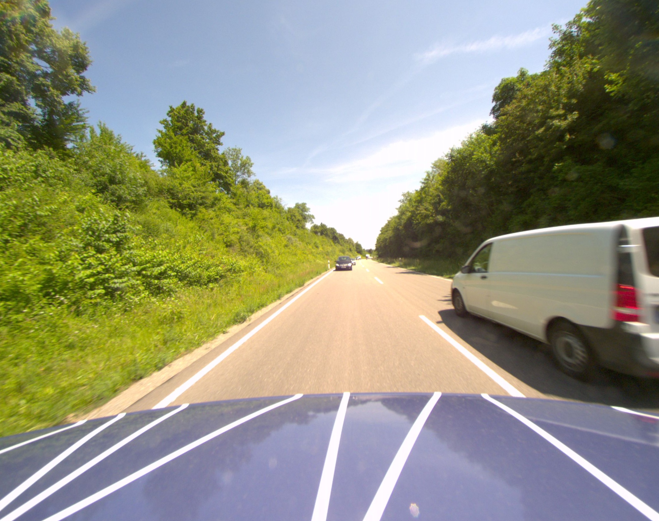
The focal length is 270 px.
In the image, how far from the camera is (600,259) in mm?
2600

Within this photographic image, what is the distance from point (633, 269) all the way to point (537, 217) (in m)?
15.4

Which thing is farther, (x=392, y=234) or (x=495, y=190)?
(x=392, y=234)

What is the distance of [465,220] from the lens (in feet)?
76.1

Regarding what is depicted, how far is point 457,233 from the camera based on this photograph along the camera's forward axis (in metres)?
23.8

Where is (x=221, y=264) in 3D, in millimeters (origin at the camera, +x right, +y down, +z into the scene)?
(-6468, 243, 16793)

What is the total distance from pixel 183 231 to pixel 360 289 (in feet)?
45.0

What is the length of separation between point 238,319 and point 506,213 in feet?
55.8

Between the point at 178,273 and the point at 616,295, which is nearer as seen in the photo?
the point at 616,295

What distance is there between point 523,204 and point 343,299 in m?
13.7

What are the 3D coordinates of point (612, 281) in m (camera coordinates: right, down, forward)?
(2.78, 0.21, 2.45)

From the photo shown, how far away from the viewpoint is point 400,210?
177ft

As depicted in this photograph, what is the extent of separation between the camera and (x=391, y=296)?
10.3m

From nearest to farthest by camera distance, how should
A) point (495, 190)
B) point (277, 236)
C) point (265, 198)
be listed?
1. point (495, 190)
2. point (277, 236)
3. point (265, 198)

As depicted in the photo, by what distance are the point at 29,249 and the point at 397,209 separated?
52295 millimetres

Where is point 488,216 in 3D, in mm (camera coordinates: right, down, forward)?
(11895, -3223, 19233)

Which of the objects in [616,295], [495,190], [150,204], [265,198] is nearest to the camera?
[616,295]

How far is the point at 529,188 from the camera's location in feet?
61.4

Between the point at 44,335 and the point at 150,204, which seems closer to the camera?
the point at 44,335

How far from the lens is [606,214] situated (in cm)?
1097

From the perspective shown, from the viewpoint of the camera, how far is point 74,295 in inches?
314

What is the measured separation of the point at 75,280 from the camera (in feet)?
25.7

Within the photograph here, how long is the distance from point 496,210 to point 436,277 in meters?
6.87
